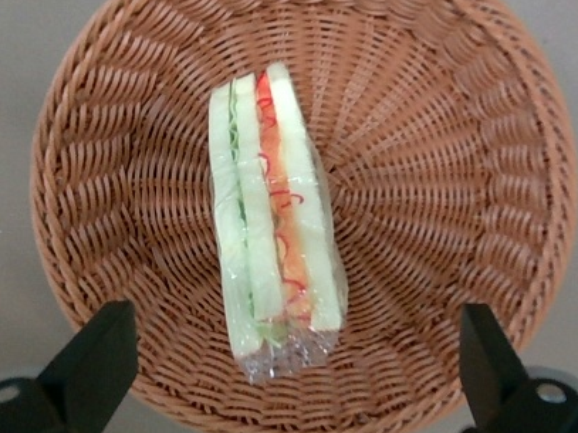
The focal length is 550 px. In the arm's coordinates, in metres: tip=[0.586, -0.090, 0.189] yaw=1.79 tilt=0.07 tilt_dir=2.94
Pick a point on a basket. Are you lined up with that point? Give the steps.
Basket: at (452, 71)
Going straight down, the gripper lands at: (309, 231)
Error right in the picture ≈ 0.085 m
Error up in the picture ≈ 0.072 m
Picture right, in the arm's axes = (cos(yaw), sin(yaw)) = (cos(1.79), sin(1.79)) = (-0.217, 0.976)
Picture up, in the arm's axes = (-sin(yaw), cos(yaw)) = (-0.976, -0.217)
Move = error right * picture right + error up * picture up = 0.085 * (-0.217, 0.976) + 0.072 * (-0.976, -0.217) = (-0.089, 0.067) m
Target = tip + move = (0.586, -0.090) + (-0.089, 0.067) = (0.497, -0.023) m
Length of the move = sqrt((-0.089)^2 + 0.067^2) = 0.111 m
Lined up (within 0.02 m)? 0.111 >= 0.02, so no
